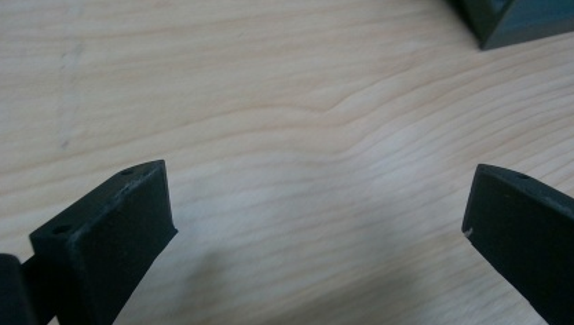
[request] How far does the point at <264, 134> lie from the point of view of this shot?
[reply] Approx. 5.5 inches.
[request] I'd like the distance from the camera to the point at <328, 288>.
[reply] Approx. 4.1 inches.
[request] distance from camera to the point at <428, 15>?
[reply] Approx. 7.4 inches.
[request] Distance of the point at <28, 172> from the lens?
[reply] Approx. 5.0 inches.
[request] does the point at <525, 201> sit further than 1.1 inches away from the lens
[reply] Yep.
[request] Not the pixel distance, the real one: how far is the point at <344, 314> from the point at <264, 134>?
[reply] Approx. 3.2 inches.
